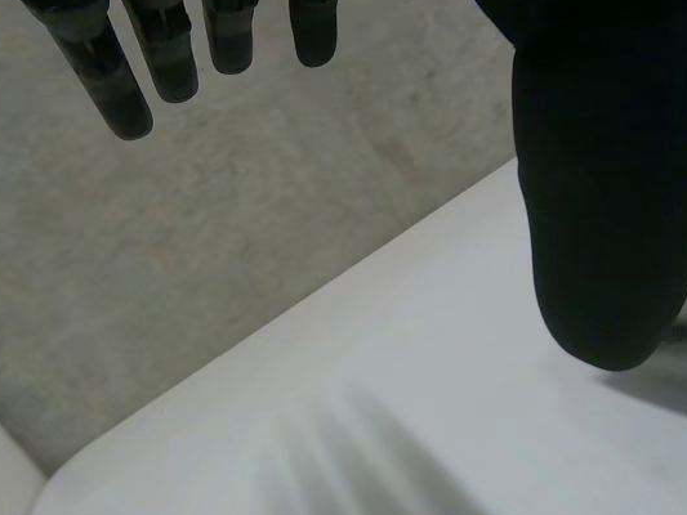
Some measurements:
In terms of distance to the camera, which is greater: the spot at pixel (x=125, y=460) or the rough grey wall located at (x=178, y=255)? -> rough grey wall located at (x=178, y=255)
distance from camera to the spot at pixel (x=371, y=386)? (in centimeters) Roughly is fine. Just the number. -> 39
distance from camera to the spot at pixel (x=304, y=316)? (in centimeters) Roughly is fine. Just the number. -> 62
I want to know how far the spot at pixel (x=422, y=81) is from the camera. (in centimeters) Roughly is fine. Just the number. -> 71
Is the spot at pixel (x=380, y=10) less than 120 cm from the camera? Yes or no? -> yes
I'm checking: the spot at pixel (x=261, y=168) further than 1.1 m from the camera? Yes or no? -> no
